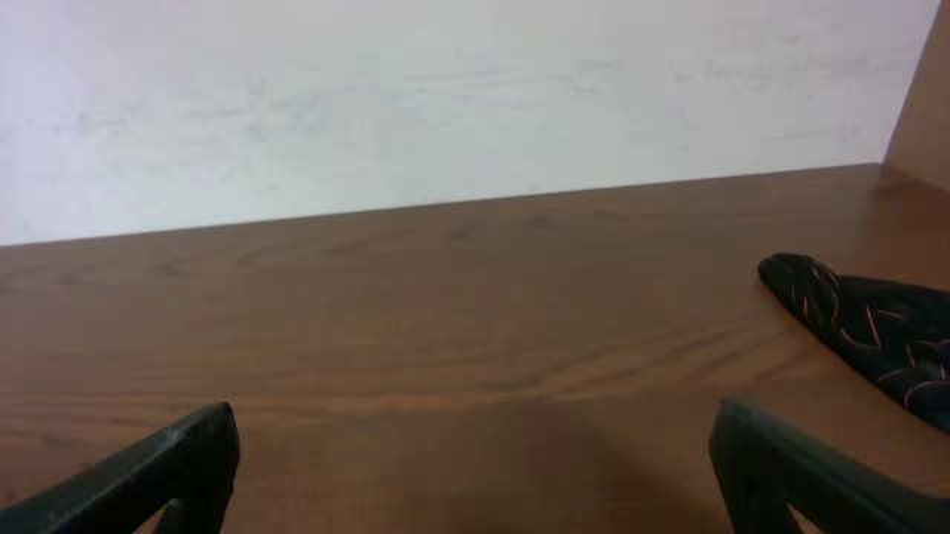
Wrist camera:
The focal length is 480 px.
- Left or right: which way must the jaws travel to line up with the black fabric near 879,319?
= right
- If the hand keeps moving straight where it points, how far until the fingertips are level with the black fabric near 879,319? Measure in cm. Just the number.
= 22.6
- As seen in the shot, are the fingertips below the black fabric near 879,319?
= yes
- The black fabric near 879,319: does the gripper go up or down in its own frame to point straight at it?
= down
